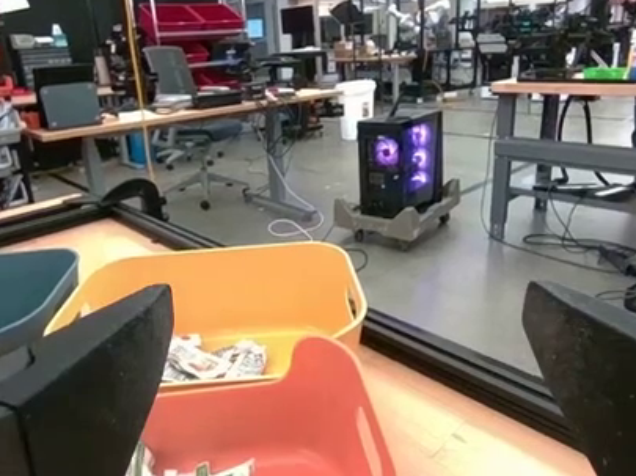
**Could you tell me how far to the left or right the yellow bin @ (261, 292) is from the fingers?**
41 mm left

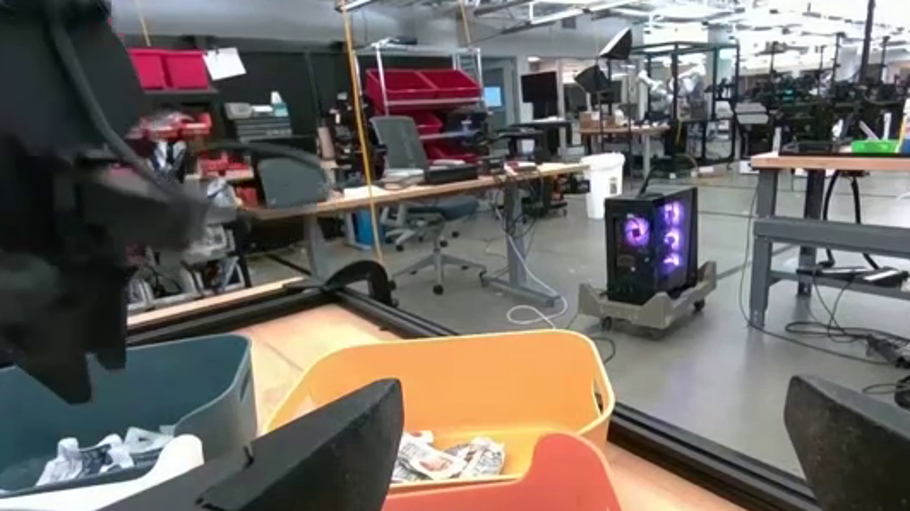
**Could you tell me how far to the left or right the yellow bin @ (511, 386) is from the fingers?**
31 mm left

